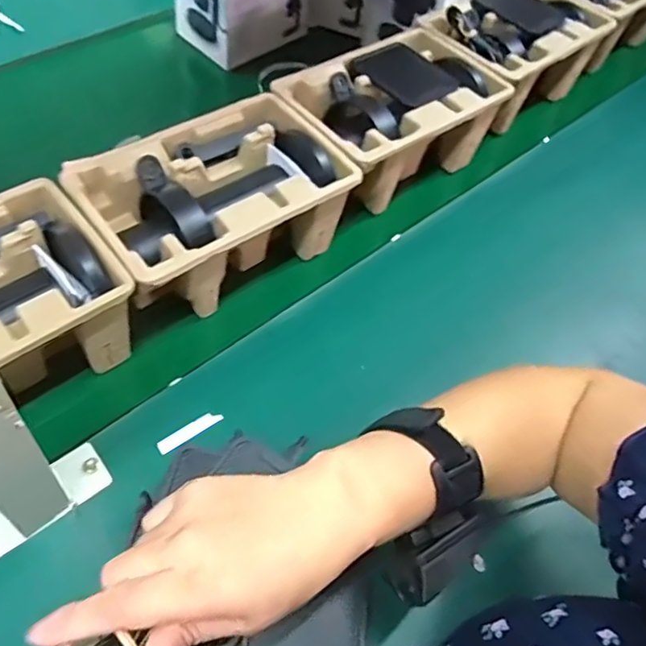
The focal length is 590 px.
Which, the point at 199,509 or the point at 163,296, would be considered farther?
the point at 163,296

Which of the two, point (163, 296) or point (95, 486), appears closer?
point (95, 486)

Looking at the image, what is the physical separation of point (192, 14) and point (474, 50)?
369mm

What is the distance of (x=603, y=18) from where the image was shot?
0.765m

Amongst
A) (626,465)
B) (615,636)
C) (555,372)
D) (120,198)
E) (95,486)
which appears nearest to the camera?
(615,636)

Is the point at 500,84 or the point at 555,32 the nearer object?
the point at 500,84

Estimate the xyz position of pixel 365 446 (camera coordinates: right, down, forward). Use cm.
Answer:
(2.1, 6.5, 32.3)

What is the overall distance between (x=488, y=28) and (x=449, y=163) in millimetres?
183

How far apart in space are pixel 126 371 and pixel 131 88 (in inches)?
21.13

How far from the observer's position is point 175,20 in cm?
79.1

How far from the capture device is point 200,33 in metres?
0.764

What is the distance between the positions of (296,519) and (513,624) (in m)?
0.113

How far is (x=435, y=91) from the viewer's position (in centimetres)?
62.2

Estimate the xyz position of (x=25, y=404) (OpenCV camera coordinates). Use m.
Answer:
(-0.246, 0.066, 0.475)

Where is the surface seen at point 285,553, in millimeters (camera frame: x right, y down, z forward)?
(-18, 106, 281)

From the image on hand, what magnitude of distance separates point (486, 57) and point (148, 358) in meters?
0.497

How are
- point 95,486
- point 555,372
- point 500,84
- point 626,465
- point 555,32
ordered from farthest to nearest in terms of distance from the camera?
point 555,32 → point 500,84 → point 95,486 → point 555,372 → point 626,465

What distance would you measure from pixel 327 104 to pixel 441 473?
16.61 inches

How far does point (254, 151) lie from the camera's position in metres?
0.555

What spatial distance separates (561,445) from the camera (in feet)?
1.184

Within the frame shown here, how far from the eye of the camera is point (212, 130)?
1.772ft

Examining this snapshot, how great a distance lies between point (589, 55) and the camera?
2.588ft

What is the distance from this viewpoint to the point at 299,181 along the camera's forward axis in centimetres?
51.0
